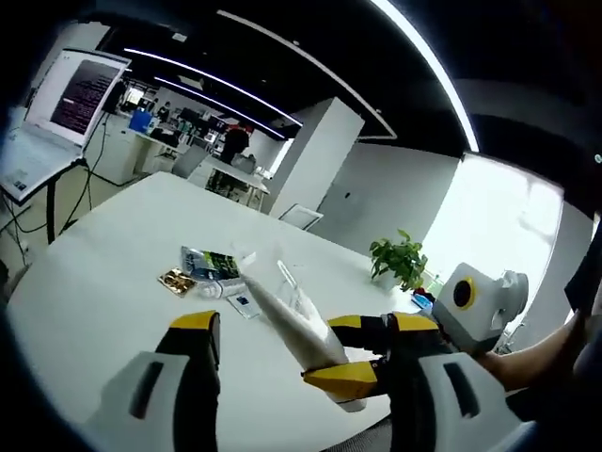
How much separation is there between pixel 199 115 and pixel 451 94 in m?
5.752

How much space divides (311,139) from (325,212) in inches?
65.83

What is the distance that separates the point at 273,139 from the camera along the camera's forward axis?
588.0 cm

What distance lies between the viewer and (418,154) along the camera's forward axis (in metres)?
2.790

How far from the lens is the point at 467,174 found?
200.9cm

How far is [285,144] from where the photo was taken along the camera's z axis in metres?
6.029

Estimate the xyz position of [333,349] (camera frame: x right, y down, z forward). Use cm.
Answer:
(2.0, 8.7, 11.9)

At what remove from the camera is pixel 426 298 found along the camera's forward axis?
1140 mm

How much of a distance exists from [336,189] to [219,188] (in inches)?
92.11

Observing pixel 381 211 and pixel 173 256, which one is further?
pixel 381 211

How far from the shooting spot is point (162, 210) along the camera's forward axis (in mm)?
532

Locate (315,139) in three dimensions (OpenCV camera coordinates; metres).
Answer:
(0.167, -1.307, 2.841)

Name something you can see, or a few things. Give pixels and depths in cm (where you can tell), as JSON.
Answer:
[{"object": "green plant", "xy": [399, 256], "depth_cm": 98.3}, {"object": "white desk", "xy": [112, 273]}]

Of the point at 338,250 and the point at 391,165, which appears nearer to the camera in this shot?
the point at 338,250

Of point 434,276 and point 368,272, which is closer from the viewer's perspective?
point 368,272

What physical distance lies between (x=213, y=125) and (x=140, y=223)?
506.3 centimetres

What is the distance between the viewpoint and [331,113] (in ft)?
9.033

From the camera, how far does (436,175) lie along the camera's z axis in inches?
95.58
